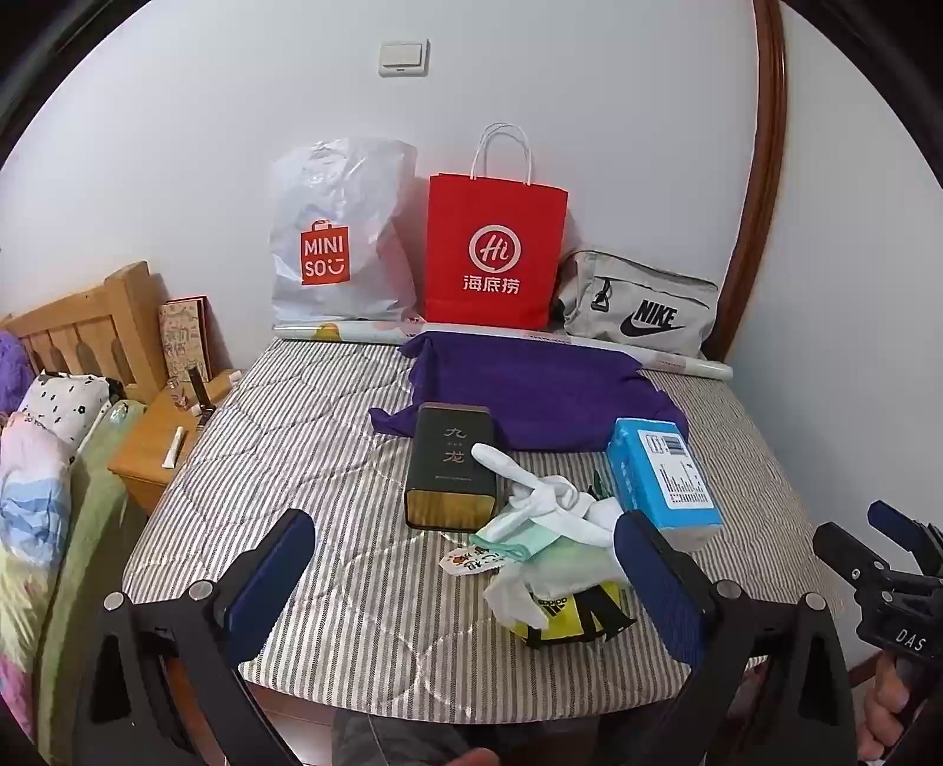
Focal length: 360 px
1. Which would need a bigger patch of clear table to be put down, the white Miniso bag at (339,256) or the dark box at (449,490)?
the white Miniso bag
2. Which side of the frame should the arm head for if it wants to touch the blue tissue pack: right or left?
right
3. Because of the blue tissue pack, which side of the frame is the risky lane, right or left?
right
